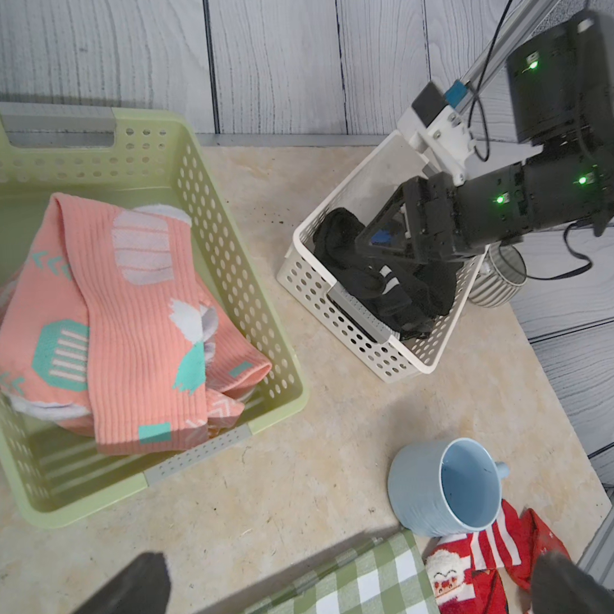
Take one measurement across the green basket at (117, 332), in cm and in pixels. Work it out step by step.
True span: about 29.2 cm
Opposite edges: (27, 104), (173, 473)
Span in pixels = sqrt((173 - 27)^2 + (473 - 104)^2) = 397 px
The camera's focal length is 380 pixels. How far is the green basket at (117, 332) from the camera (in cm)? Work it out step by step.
Depth = focal length * true span / span in pixels = 380 * 29.2 / 397 = 27.9 cm
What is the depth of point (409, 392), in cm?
50.4
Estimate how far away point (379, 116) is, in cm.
63.8
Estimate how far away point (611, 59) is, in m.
0.240
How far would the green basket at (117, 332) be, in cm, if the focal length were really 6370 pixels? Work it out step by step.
Depth = focal length * true span / span in pixels = 6370 * 29.2 / 397 = 468.5 cm
